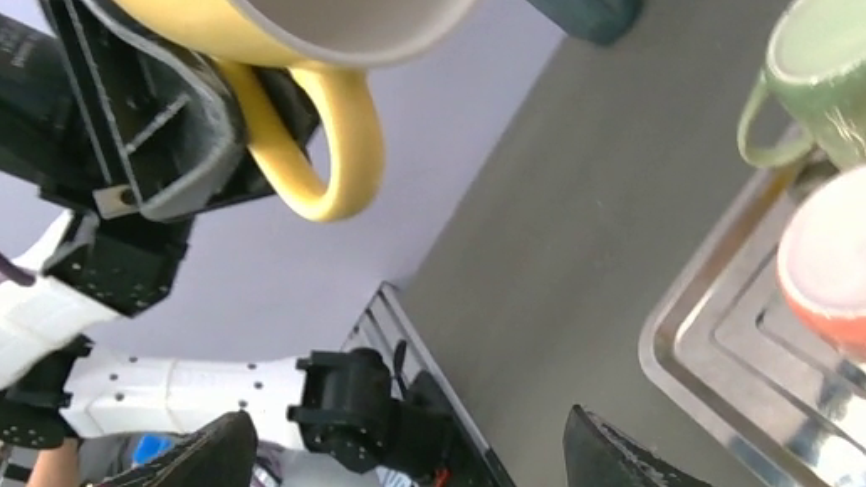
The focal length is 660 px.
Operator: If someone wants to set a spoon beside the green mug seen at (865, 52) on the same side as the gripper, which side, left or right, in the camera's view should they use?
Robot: Left.
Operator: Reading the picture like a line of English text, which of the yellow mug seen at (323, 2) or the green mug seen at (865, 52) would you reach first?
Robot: The yellow mug.
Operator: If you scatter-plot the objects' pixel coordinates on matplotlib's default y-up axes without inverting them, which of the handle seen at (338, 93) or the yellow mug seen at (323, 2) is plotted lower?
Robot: The yellow mug.
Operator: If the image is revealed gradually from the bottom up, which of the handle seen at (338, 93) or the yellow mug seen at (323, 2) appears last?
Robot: The yellow mug.
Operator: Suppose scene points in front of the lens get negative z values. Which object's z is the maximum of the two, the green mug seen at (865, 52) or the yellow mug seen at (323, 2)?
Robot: The yellow mug.
